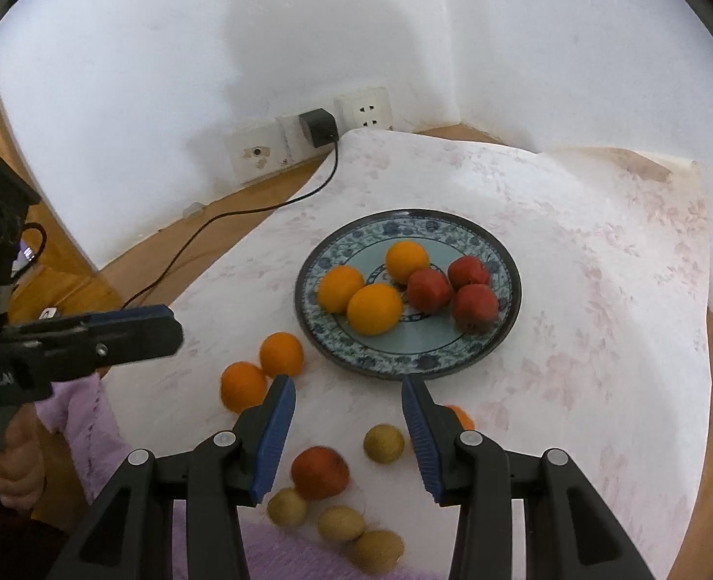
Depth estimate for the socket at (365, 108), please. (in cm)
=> 42.8 cm
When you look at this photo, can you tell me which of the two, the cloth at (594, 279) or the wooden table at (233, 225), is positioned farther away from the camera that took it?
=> The wooden table
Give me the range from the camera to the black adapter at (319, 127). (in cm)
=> 36.3 cm
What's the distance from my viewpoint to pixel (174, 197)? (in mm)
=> 410 mm
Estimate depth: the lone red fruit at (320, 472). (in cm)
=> 13.3 cm
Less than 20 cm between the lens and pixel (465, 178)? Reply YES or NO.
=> NO
